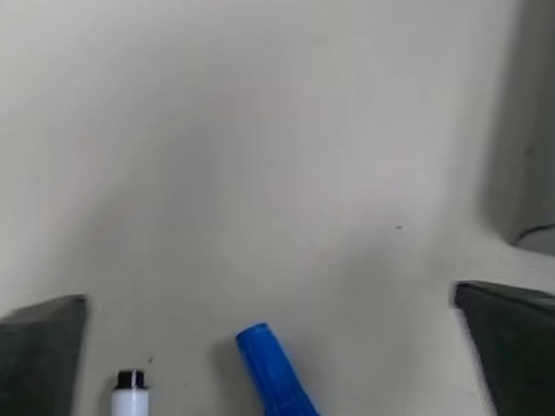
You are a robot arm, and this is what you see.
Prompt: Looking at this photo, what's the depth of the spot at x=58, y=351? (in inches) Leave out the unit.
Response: 3.2

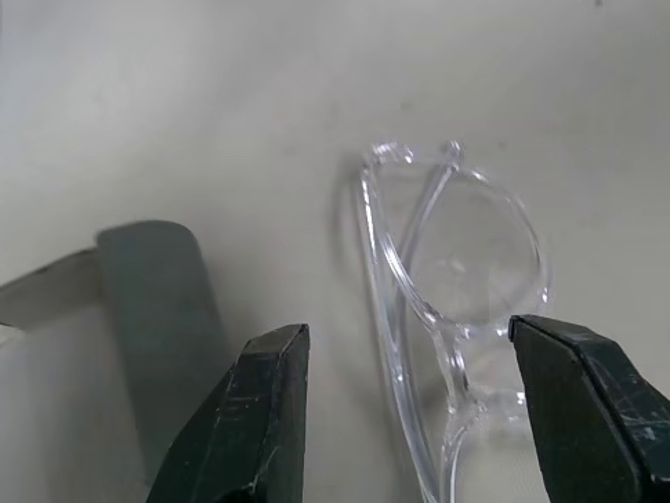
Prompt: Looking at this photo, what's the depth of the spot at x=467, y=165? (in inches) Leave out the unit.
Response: 5.9

